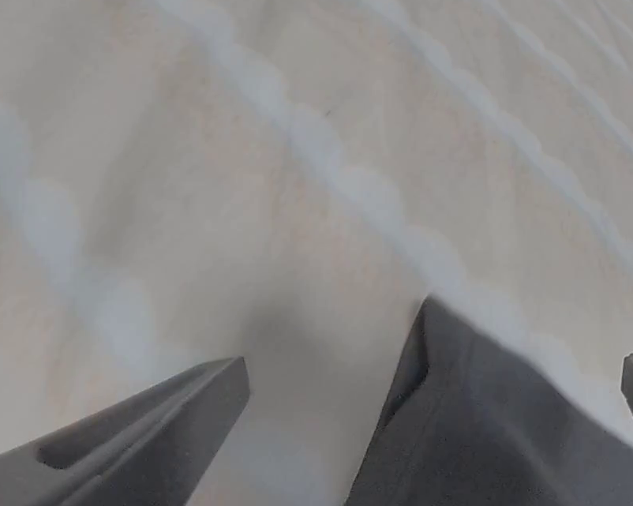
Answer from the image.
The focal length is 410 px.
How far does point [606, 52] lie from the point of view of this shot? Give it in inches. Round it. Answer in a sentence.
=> It's about 9 inches away.
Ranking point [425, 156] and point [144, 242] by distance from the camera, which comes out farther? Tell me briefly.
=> Point [425, 156], by depth.
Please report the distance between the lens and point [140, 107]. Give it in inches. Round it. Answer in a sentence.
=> Its depth is about 5 inches.
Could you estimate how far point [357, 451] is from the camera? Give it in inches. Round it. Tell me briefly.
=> Maybe 4 inches.
